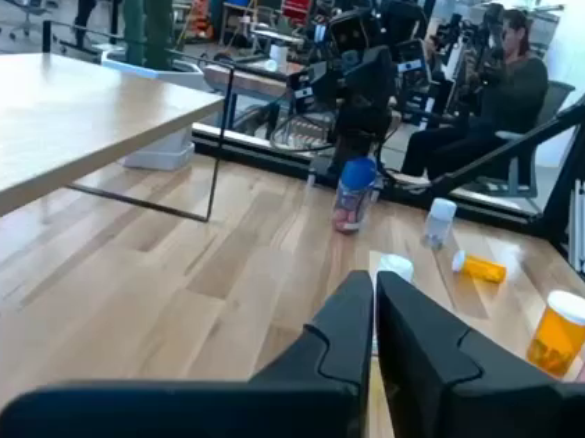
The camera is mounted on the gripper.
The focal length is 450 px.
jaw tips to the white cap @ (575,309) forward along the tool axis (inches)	10
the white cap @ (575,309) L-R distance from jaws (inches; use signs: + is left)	-8
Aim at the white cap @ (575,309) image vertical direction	down
